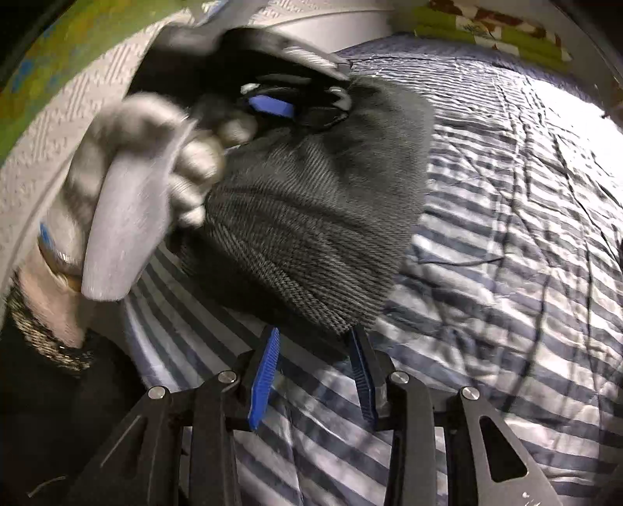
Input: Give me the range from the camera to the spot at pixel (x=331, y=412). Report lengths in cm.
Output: 11.7
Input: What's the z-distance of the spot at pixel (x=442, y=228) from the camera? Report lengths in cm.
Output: 15.5
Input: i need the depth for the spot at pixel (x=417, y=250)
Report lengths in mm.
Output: 154
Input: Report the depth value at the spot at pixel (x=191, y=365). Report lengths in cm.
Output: 16.0
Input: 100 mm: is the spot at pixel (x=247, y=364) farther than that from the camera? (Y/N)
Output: N
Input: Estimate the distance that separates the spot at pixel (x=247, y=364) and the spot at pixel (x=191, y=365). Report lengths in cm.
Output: 11.0
